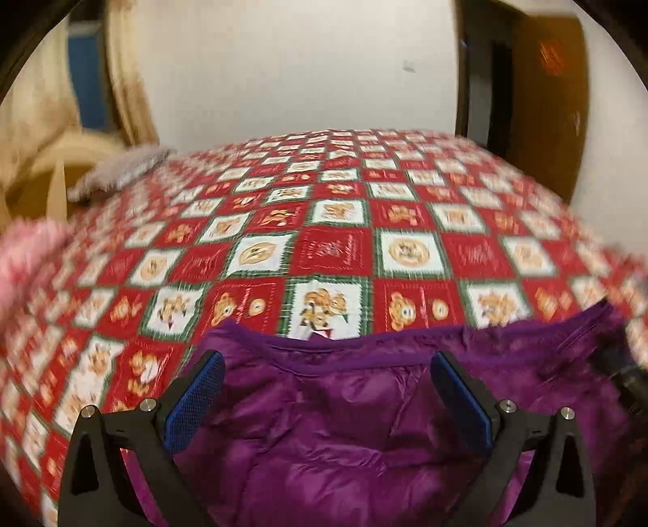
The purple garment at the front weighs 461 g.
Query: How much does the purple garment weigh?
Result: 461 g
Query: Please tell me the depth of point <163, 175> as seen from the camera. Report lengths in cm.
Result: 79.5
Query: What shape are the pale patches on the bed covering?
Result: The pale patches are roughly square.
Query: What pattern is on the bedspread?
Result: It has a checked pattern of red and white squares with cartoon bear-like animals on them.
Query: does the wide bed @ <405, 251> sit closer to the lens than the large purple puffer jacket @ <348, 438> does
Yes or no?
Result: no
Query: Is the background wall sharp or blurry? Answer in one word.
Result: Blurry
